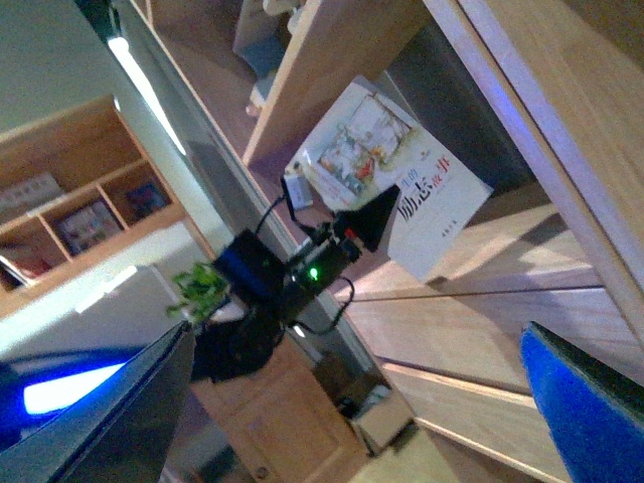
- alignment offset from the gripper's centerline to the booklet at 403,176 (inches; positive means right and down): (+3.3, +3.6)
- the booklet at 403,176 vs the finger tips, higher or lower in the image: higher
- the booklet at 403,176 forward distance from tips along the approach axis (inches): 14.3
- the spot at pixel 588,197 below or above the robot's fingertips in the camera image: above
